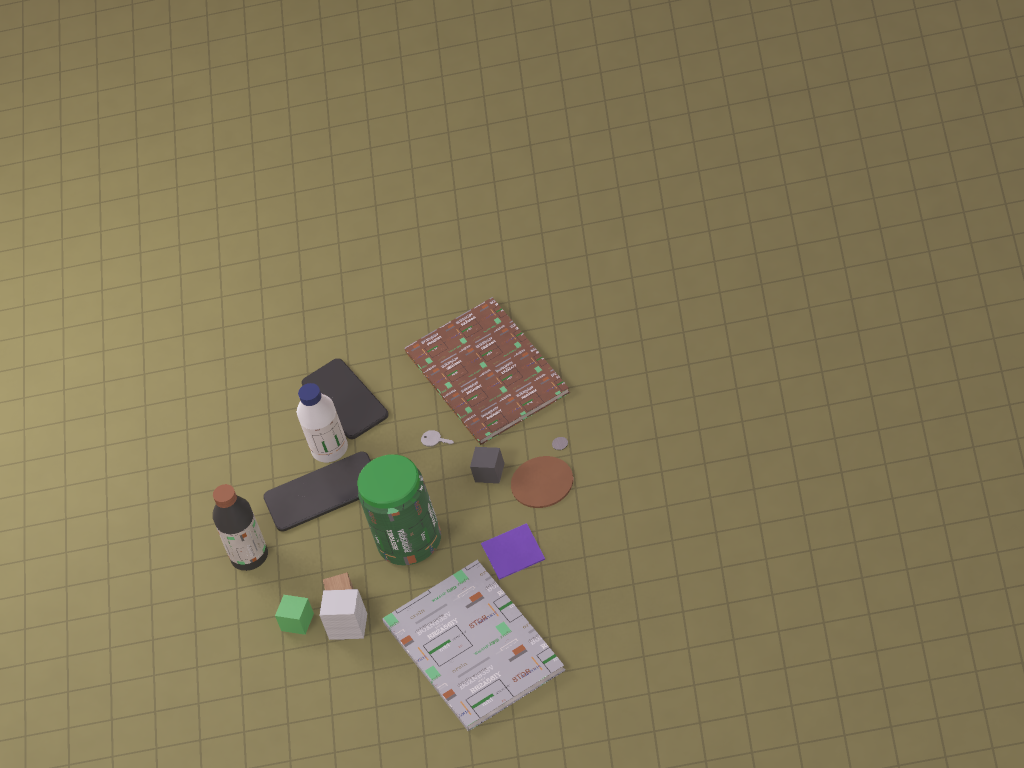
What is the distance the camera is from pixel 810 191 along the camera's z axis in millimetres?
5162

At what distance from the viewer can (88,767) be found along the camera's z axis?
4.76m

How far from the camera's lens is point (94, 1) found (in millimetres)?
5709

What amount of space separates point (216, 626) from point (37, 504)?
0.37m

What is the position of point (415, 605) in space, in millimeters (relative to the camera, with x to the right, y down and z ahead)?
(-129, 296, 4810)

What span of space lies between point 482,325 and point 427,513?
38.9cm

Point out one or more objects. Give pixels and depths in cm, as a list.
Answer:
- coaster [542, 482]: 491.2 cm

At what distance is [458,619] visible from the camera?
478.2 centimetres

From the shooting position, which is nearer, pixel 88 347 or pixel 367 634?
pixel 367 634

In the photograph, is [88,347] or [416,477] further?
[88,347]

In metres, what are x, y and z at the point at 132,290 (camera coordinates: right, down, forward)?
(-0.558, -0.138, 5.294)

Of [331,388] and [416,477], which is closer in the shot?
[416,477]

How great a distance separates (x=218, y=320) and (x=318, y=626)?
59.4cm

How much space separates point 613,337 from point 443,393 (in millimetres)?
252

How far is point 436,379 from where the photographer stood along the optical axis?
16.593 feet

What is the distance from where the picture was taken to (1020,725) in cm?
452.3

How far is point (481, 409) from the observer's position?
197.12 inches

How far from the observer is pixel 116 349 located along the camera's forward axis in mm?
5225
